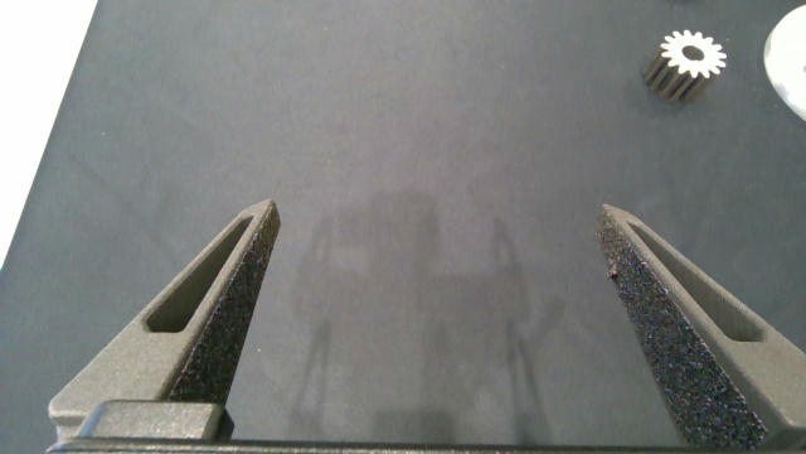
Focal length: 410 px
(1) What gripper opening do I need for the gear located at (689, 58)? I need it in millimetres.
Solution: 40 mm
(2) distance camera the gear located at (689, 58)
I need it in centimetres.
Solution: 28.5 cm
